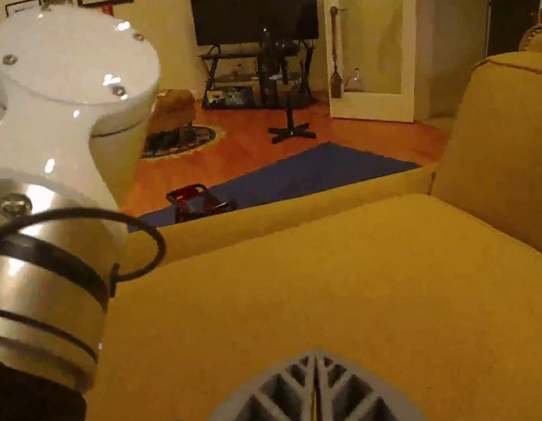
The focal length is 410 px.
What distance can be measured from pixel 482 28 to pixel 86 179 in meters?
3.98

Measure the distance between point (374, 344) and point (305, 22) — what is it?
13.437 ft

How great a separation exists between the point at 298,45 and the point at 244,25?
65.7 centimetres

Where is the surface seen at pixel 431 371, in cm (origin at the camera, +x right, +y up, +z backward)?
(14.0, -14.1, -33.6)

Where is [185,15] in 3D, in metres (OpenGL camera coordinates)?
(-0.991, 2.214, -4.710)

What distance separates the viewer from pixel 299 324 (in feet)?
1.37

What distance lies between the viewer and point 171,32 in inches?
186.29

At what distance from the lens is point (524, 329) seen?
14.35 inches

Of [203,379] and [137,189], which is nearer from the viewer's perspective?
[203,379]

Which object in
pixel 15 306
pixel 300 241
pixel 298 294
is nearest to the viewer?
pixel 15 306

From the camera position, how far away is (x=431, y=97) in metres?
3.41

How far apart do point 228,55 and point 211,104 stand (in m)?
0.58

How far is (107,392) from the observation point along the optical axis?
365mm

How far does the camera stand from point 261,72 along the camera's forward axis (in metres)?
4.28

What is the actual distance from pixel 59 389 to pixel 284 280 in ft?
1.25

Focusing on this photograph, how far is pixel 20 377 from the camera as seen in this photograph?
0.363 feet

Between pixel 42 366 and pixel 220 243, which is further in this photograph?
pixel 220 243

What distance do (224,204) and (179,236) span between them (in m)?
1.05

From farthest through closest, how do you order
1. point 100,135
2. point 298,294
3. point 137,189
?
1. point 137,189
2. point 298,294
3. point 100,135

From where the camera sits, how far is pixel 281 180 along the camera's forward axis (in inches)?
100.41

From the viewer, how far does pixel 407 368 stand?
344 mm

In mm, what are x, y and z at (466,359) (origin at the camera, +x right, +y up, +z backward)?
(176, -134, -342)

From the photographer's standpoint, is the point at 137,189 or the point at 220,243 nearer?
the point at 220,243
